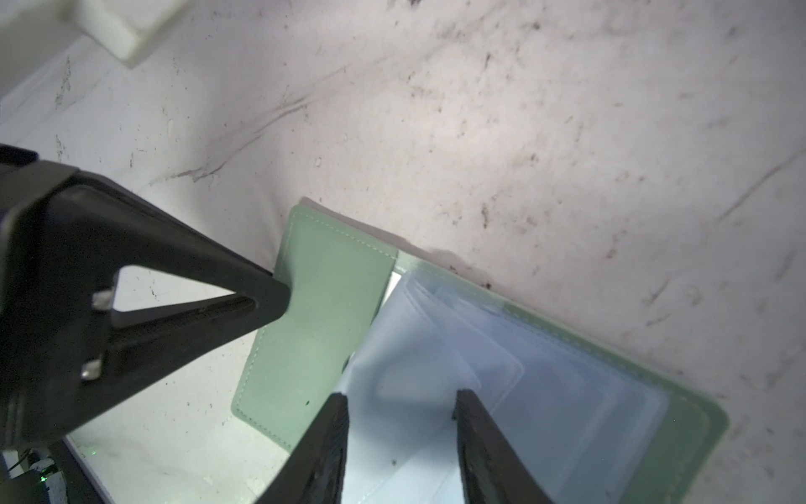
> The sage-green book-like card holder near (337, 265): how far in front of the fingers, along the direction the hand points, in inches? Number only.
2
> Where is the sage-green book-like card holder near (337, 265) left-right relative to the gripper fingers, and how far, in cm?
left 3
